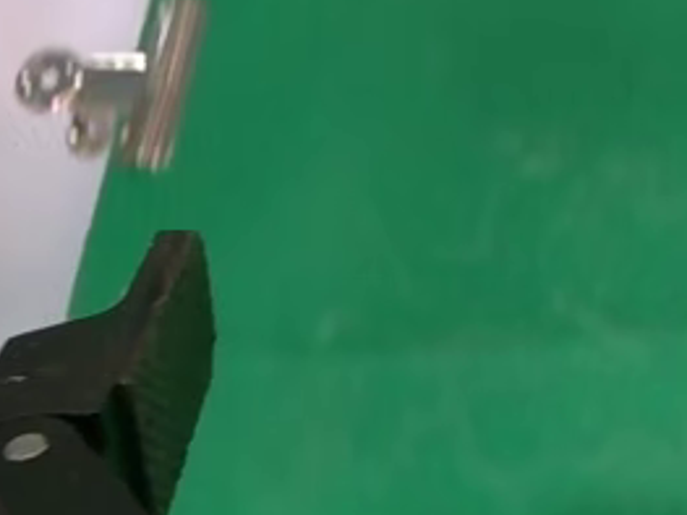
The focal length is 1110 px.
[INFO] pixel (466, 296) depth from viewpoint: 0.316 m.
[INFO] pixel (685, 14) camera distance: 0.333 m.
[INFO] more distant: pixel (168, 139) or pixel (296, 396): Pixel (168, 139).
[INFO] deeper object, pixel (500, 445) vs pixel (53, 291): Pixel (53, 291).
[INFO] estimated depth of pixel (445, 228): 0.328 m.
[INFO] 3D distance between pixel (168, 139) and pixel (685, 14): 0.174 m.
